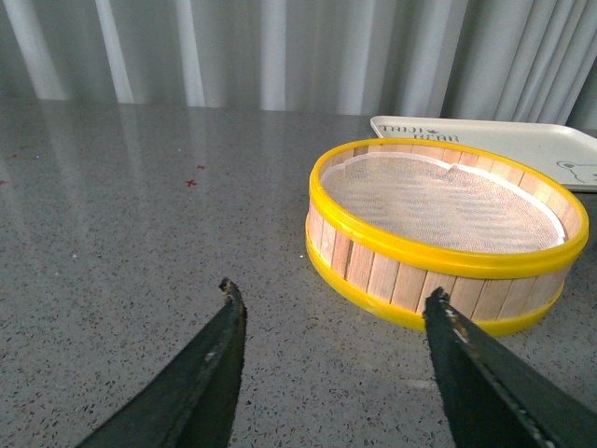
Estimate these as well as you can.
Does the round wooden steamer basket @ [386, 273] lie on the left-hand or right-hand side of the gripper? Right
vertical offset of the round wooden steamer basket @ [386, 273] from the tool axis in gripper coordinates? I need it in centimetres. 8.1 cm down
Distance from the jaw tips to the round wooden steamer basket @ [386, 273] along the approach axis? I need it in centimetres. 12.4 cm
